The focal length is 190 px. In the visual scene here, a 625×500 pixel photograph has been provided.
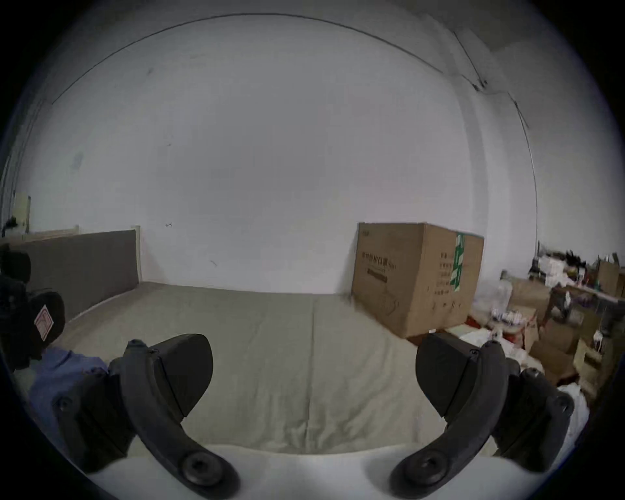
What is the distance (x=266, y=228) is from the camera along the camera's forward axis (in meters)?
1.08

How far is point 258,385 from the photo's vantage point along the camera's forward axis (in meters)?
0.39

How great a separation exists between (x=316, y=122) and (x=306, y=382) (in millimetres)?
1345

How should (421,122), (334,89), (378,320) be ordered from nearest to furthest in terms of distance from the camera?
(378,320), (334,89), (421,122)

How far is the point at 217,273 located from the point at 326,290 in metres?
0.71

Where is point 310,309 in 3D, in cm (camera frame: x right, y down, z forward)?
(-1.3, 31.0, 93.8)

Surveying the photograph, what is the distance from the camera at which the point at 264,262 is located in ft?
3.62

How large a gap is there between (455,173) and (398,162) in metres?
0.72

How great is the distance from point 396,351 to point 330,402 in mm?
353

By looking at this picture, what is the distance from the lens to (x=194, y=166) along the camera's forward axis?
929mm

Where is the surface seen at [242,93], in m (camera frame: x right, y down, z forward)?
(-0.476, -1.063, 0.897)

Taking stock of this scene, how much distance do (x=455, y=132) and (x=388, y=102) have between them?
849mm

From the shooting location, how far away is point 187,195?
94.6cm

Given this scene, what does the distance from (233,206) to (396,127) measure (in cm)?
131.6

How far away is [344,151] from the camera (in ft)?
3.59

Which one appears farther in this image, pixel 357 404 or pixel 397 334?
pixel 397 334

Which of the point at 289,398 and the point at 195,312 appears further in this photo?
the point at 195,312

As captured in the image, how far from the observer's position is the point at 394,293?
78.6 cm

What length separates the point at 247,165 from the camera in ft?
3.28

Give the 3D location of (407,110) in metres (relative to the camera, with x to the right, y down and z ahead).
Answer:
(0.792, -1.161, 1.116)

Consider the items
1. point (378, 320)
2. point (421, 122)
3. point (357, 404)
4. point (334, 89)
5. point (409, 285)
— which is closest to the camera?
point (357, 404)

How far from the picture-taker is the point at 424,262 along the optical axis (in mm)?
651

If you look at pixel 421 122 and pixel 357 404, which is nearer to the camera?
pixel 357 404
